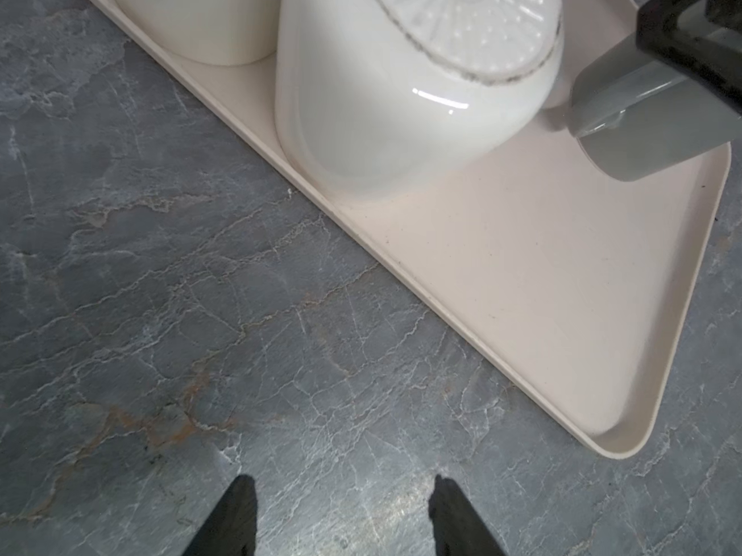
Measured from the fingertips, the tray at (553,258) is 0.186 m away.
